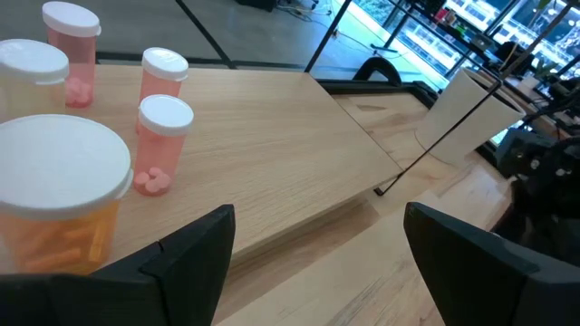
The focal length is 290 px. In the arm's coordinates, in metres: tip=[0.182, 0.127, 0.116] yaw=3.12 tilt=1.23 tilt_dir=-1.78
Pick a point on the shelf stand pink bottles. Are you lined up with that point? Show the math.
Shelf stand pink bottles: pixel (163, 136)
Spot straight below the gripper: (238, 305)
Gap right in the image: about -0.067 m
Gap up in the image: about 0.050 m
Image right, in the arm's axes = (cos(yaw), sin(yaw)) = (cos(3.12), sin(3.12)) = (-1.000, 0.022)
Image up, in the arm's axes = (-sin(yaw), cos(yaw)) = (-0.022, -1.000)
Move = gap right * image right + gap up * image up = -0.067 * (-1.000, 0.022) + 0.050 * (-0.022, -1.000) = (0.066, -0.051) m
Goal = tip + move = (0.182, 0.127) + (0.066, -0.051) = (0.248, 0.076) m
Length of the move = sqrt(0.066^2 + (-0.051)^2) = 0.083 m
Lined up (within 0.02 m)? 0.083 >= 0.02, so no
